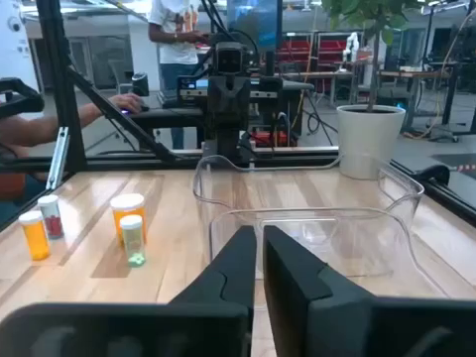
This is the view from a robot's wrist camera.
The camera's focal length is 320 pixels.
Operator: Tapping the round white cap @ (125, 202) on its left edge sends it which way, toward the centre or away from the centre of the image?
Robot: toward the centre
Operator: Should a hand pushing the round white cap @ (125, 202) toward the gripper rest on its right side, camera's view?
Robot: no
